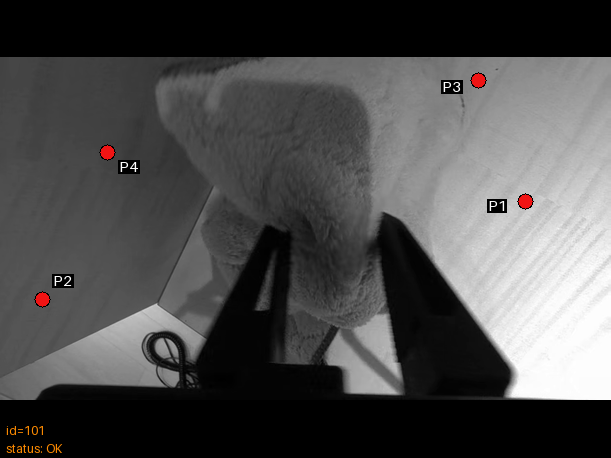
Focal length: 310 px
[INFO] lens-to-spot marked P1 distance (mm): 182
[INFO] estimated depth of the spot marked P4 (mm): 135
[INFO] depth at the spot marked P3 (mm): 180
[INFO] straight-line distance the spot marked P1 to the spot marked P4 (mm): 222
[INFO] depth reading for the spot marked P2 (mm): 146
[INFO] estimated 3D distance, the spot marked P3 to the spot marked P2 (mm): 258
